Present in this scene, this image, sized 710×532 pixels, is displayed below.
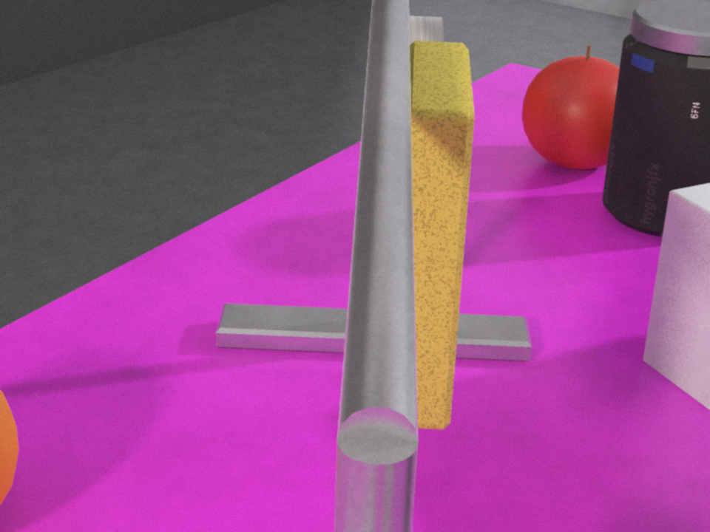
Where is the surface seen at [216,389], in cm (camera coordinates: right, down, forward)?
(-6.7, 6.0, 61.1)

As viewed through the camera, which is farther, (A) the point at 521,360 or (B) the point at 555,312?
(B) the point at 555,312

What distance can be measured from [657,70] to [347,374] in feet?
1.931

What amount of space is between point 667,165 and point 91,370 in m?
0.362

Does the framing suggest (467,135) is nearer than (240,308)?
Yes

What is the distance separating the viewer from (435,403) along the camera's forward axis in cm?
38.9

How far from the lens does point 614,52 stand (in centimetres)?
398.6

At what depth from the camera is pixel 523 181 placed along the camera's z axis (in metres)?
0.858

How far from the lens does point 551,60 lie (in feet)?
12.775

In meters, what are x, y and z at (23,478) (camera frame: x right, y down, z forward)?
(-0.143, 0.091, 0.543)

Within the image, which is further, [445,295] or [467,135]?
[445,295]

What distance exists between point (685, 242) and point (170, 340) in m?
0.262

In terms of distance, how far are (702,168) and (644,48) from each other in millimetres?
80

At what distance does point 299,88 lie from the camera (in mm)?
3578

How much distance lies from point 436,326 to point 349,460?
0.650 feet

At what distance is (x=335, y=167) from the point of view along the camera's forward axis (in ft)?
2.852

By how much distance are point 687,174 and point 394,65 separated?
47.3 centimetres

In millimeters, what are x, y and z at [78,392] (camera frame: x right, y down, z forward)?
(-132, 61, 605)

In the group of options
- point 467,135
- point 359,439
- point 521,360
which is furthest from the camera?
point 521,360

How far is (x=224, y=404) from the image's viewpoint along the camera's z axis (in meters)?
0.600

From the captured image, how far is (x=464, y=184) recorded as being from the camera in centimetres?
35.6

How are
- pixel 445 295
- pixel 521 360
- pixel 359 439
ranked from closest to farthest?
pixel 359 439
pixel 445 295
pixel 521 360

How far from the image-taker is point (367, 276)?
8.62 inches
